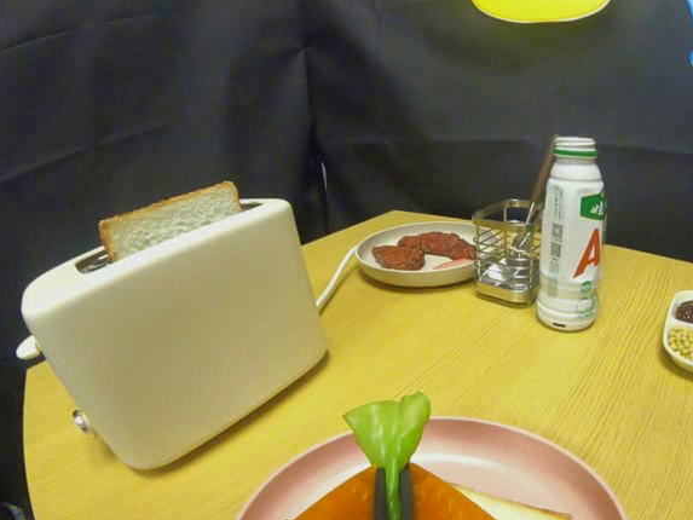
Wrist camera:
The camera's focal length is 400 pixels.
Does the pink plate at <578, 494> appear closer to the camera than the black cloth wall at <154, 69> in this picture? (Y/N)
Y
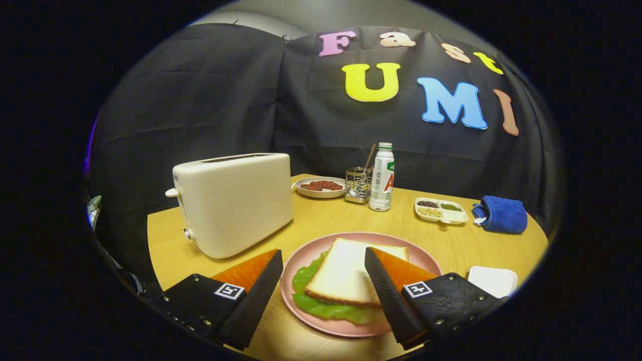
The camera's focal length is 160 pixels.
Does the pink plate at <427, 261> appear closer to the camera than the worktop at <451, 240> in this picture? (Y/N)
Y
